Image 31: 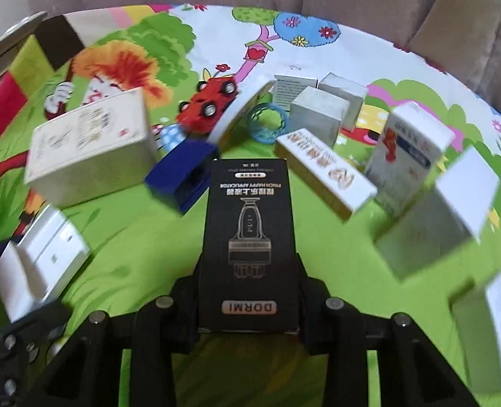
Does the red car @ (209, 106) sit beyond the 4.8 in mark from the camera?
yes
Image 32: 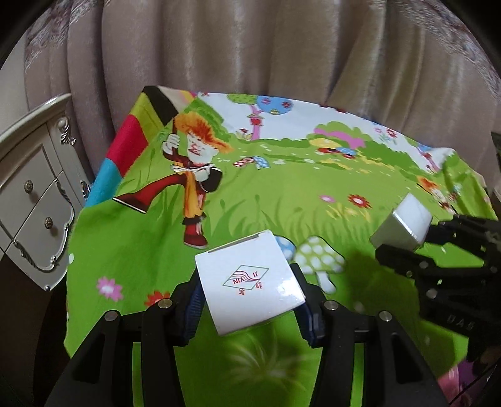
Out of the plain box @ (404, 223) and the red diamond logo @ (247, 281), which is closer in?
the red diamond logo
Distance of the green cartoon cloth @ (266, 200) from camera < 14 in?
yes
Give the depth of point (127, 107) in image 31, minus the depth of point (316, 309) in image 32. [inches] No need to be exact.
2 in
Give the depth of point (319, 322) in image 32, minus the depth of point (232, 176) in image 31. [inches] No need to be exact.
-2 in
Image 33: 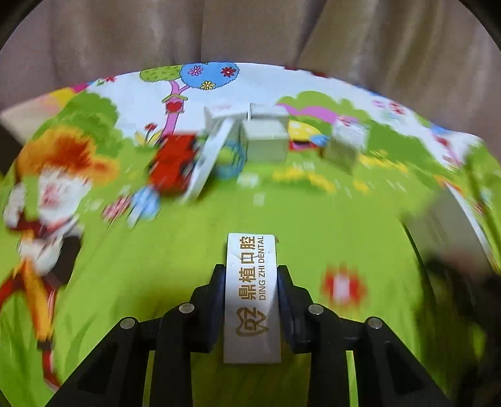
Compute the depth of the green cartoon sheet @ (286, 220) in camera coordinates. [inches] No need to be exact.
6 in
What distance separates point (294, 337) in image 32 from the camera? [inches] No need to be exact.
5 in
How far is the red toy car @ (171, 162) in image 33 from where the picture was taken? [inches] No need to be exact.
6 in
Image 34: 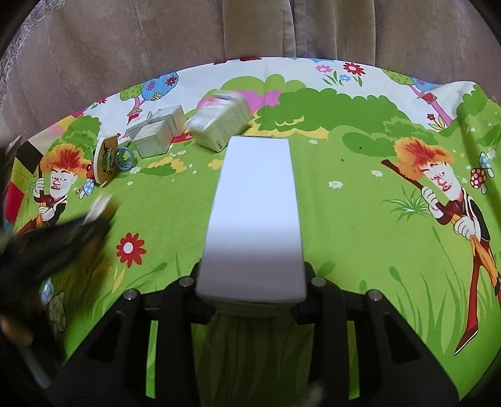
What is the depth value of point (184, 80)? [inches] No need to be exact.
13 in
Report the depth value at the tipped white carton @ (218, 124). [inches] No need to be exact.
8 in
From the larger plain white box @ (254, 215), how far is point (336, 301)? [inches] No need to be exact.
2 in
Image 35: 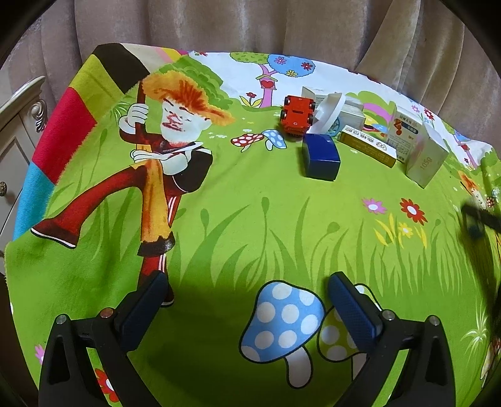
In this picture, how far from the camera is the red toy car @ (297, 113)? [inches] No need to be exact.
7 in
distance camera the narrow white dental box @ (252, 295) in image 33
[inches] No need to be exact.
4 in
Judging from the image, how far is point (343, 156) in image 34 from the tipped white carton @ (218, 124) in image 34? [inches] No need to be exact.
5 in
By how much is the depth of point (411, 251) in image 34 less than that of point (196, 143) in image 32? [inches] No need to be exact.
8 in
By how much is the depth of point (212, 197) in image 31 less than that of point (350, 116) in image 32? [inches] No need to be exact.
14 in
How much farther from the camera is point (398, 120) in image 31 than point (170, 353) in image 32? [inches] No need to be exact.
2 in
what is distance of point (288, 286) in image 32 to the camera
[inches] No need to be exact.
3 in
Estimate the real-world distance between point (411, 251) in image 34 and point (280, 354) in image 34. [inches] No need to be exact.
5 in
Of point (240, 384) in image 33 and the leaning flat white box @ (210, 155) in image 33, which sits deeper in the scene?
the leaning flat white box @ (210, 155) in image 33
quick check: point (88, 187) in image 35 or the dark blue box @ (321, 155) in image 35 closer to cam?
point (88, 187) in image 35
